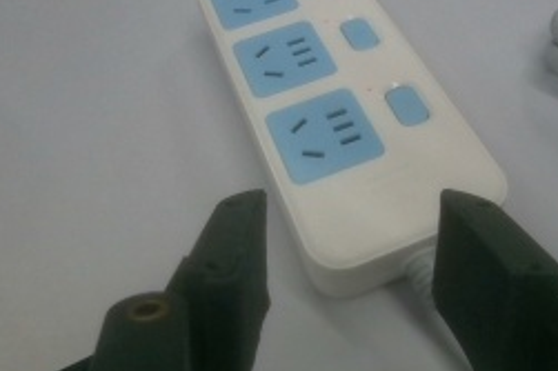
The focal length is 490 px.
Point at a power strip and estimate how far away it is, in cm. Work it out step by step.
Position in the image: (341, 105)
Edge pixels: (257, 142), (428, 72)
Size in pixels = sqrt((428 - 257)^2 + (142 - 72)^2) = 185 px
True size ≈ 7.0 cm
Distance from the camera = focal length * true size / size in pixels = 490 * 7.0 / 185 = 18.5 cm
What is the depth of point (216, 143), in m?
0.21
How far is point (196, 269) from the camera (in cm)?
7.5
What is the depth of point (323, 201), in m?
0.16
